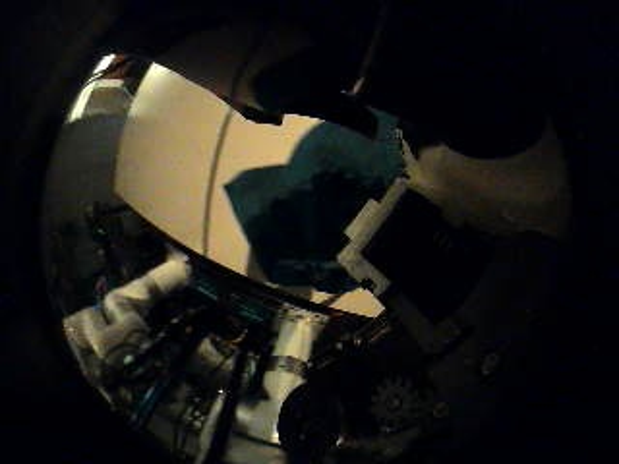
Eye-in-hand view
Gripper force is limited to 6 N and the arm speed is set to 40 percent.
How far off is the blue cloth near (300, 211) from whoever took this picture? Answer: about 22.0 cm
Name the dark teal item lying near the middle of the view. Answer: a cloth
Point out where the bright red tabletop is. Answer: The tabletop is tan, not red.
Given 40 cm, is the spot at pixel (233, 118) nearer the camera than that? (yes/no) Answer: yes
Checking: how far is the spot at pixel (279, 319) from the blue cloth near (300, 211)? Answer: about 34.1 cm
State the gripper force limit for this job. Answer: The gripper force limit is 6 N.
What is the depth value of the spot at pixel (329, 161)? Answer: about 19.7 cm
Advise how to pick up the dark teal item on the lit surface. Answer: pinch an edge and lift gently
